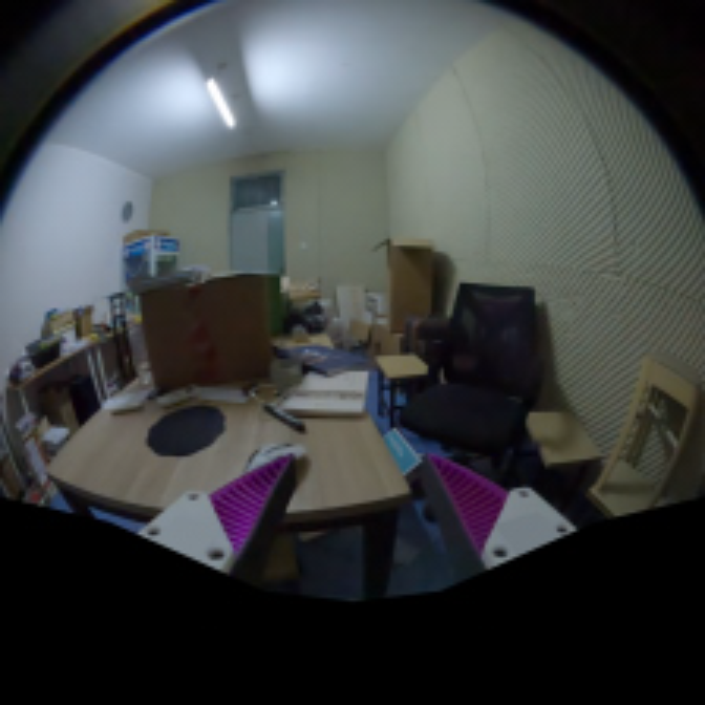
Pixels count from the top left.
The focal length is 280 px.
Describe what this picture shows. A gripper with purple ribbed fingers faces a wooden table in a cluttered room with cardboard boxes, a black office chair and a textured wall.
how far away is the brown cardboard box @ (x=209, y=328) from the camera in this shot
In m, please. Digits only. 0.73
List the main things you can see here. A wooden table, a dark round mat, cardboard boxes, a black office chair, small stools, cluttered shelves, a door and a ceiling light.
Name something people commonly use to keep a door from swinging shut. A doorstop
